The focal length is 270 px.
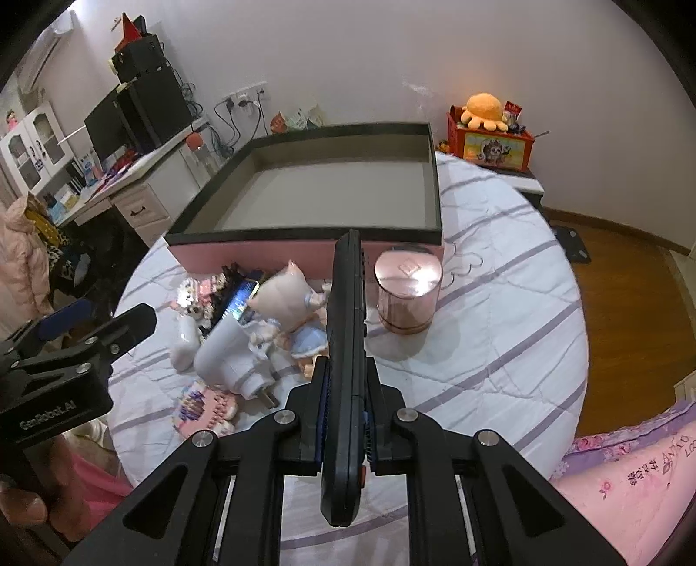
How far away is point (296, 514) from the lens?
0.13 metres

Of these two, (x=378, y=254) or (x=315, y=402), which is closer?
(x=315, y=402)

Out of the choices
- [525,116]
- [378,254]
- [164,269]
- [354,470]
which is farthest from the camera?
[525,116]

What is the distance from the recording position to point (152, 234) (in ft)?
3.33

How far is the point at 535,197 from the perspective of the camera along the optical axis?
2.533 feet

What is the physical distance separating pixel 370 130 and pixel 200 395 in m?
0.38

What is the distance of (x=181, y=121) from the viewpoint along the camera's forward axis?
0.89m

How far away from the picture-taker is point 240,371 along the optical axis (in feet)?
0.56

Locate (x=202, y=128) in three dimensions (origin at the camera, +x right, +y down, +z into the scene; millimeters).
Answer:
(-707, -854, 1011)

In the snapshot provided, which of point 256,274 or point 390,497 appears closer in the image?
point 390,497

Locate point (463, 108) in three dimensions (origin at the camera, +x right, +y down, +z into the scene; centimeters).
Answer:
(48.6, -76.4, 79.4)

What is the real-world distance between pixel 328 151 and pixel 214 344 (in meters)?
0.33

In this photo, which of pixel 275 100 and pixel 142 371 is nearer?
pixel 142 371

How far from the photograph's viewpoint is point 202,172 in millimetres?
1019

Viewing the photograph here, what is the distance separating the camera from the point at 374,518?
125 mm

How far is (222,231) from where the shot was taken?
222 millimetres

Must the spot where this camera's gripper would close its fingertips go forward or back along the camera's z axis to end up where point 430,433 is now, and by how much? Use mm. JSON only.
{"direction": "back", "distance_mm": 63}

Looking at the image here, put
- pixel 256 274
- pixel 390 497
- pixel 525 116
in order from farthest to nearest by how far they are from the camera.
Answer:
pixel 525 116
pixel 256 274
pixel 390 497

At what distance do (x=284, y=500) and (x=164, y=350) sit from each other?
0.19m

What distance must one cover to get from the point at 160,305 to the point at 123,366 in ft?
0.29

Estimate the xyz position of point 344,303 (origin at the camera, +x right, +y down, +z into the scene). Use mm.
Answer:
(1, 2, 98)

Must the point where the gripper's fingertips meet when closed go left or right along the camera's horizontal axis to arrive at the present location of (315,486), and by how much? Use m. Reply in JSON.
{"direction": "left", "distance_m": 0.019}

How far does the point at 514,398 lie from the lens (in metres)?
0.15

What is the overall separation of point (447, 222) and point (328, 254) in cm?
13.6

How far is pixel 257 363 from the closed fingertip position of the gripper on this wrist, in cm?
7.6

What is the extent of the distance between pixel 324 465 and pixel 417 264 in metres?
0.14

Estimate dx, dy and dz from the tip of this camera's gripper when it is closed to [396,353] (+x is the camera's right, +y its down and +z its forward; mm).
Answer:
(38, 4, 61)
